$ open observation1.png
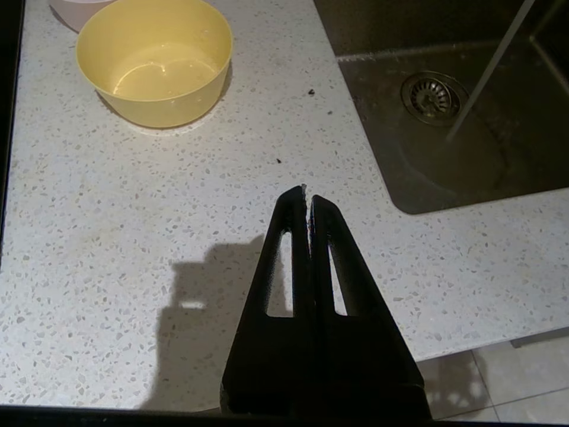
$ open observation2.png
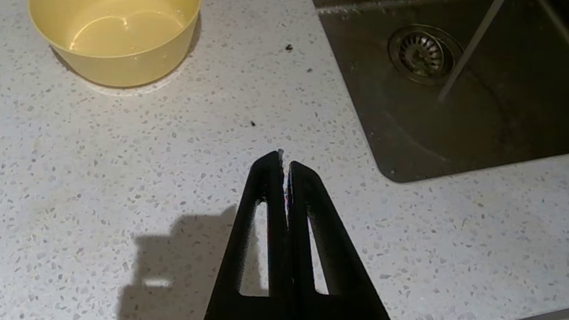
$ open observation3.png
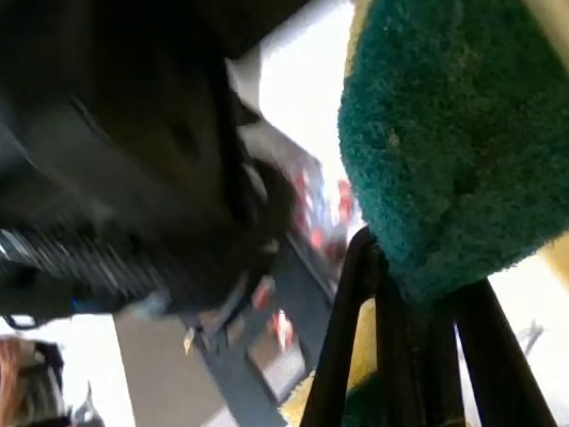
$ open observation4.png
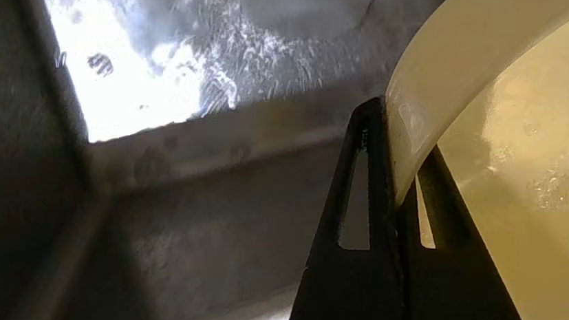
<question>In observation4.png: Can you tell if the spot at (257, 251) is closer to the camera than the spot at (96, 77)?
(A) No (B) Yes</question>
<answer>(B) Yes</answer>
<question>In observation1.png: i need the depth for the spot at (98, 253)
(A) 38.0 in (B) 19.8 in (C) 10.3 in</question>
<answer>(C) 10.3 in</answer>
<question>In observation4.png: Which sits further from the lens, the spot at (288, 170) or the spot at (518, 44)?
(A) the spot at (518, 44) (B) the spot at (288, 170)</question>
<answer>(B) the spot at (288, 170)</answer>
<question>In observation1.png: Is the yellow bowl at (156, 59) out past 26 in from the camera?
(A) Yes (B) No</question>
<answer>(B) No</answer>
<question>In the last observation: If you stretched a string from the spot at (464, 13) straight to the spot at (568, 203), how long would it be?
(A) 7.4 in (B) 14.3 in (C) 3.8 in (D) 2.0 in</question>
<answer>(C) 3.8 in</answer>
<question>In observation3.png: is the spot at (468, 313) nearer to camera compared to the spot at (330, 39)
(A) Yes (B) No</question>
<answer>(A) Yes</answer>
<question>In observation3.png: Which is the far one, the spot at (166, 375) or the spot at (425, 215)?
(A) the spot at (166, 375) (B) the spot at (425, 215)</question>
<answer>(A) the spot at (166, 375)</answer>
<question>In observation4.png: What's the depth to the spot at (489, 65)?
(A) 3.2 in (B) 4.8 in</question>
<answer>(A) 3.2 in</answer>
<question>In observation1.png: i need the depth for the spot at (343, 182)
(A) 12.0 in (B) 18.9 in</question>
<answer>(A) 12.0 in</answer>
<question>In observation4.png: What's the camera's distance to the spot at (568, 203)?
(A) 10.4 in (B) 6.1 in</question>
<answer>(B) 6.1 in</answer>
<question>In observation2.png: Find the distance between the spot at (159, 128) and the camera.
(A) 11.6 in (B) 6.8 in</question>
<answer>(A) 11.6 in</answer>
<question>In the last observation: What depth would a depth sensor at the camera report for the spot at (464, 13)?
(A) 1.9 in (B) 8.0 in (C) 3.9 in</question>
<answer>(C) 3.9 in</answer>
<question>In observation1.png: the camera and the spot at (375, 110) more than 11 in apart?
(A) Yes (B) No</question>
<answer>(A) Yes</answer>
